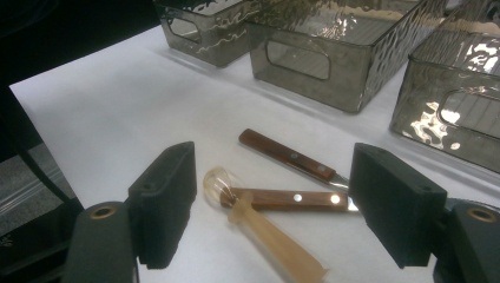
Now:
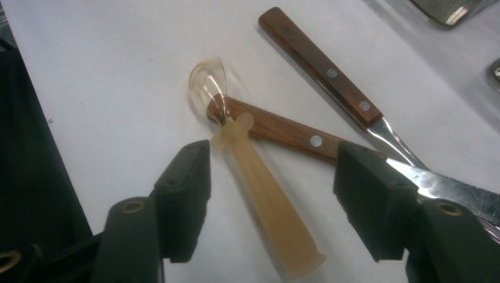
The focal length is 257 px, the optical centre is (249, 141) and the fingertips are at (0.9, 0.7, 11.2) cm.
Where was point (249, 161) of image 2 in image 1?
[257, 221]
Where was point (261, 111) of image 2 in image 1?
[256, 190]
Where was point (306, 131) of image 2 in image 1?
[289, 193]
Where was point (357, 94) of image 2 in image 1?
[314, 163]
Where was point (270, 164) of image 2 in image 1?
[272, 224]
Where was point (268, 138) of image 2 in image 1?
[265, 206]
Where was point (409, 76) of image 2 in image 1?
[344, 144]
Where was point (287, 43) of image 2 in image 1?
[261, 146]
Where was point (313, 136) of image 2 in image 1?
[294, 195]
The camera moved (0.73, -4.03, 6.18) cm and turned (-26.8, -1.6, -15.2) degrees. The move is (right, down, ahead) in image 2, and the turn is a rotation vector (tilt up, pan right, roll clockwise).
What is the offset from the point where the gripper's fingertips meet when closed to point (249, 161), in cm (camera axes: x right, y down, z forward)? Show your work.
In image 1: (257, 221)
Lens distortion: small
With the camera's turn undone = (257, 221) rotated by (26.8, 1.6, 15.2) degrees = (259, 100)
Disparity in y = 100 − 161 = -61 px
Pixels from centre = 100 − 141 = -41 px
Depth = (focal length × move down − pixels from centre × move ahead) ÷ disparity = (257 × (-4.03) − (-41) × 6.18) ÷ (-61) = (-1035.71 − (-253.38)) ÷ (-61) = -782.33 ÷ (-61) = 12.8 cm
Right of the camera = (x − centre x) × depth ÷ focal length = (249 − 249) × 12.8 ÷ 257 = 0.0 cm
Down from the camera = (y − centre y) × depth ÷ focal length = (161 − 141) × 12.8 ÷ 257 = 1.0 cm
Offset = (right, down, depth) − fingertips = (0.0, 1.0, 12.8) − (0.9, 0.7, 11.2) = (-0.9, 0.3, 1.6) cm
Is that point where the fingertips would close? maybe
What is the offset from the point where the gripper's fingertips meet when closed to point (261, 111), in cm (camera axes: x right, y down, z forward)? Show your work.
In image 1: (256, 190)
Lens distortion: small
With the camera's turn undone = (256, 190) rotated by (26.8, 1.6, 15.2) degrees = (266, 70)
Disparity in y = 70 − 111 = -41 px
Pixels from centre = 70 − 141 = -71 px
Depth = (focal length × move down − pixels from centre × move ahead) ÷ disparity = (257 × (-4.03) − (-71) × 6.18) ÷ (-41) = (-1035.71 − (-438.78)) ÷ (-41) = -596.93 ÷ (-41) = 14.6 cm
Right of the camera = (x − centre x) × depth ÷ focal length = (261 − 249) × 14.6 ÷ 257 = 0.7 cm
Down from the camera = (y − centre y) × depth ÷ focal length = (111 − 141) × 14.6 ÷ 257 = -1.7 cm
Offset = (right, down, depth) − fingertips = (0.7, -1.7, 14.6) − (0.9, 0.7, 11.2) = (-0.2, -2.4, 3.4) cm
Is that point where the fingertips would close? no
